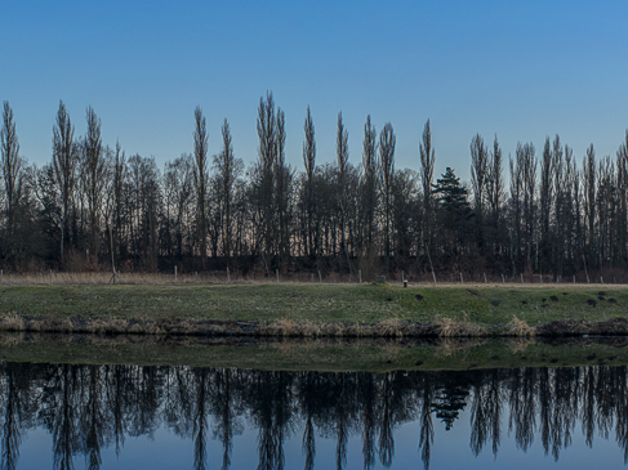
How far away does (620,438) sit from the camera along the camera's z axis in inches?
522

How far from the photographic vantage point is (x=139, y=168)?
76.6 meters

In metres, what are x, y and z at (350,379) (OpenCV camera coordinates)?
(0.65, 2.41, 20.78)

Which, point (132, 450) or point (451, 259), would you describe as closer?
point (132, 450)

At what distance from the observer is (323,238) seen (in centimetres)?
6070

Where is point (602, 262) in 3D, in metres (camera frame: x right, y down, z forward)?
(16.59, 1.55, 69.75)

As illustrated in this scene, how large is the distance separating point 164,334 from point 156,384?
1403 centimetres

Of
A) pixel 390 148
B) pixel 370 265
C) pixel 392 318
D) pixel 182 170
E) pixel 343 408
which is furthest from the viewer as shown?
pixel 182 170

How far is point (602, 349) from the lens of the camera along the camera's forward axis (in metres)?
28.2

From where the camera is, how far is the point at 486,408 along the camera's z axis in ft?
53.6

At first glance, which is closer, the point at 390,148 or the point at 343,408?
the point at 343,408

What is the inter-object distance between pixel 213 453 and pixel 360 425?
8.66 feet

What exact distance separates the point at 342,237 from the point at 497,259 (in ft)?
30.1

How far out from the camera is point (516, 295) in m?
37.3

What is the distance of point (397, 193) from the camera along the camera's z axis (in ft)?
214

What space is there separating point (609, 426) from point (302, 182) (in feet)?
157

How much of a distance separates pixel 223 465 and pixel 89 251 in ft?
156

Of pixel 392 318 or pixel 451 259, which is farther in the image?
pixel 451 259

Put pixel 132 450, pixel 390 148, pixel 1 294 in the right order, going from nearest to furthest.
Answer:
pixel 132 450
pixel 1 294
pixel 390 148

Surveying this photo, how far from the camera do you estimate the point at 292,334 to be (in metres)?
33.0

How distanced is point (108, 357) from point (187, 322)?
28.7 feet

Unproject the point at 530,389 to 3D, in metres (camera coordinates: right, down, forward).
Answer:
(3.35, 2.37, 18.87)

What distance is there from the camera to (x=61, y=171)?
62334 mm
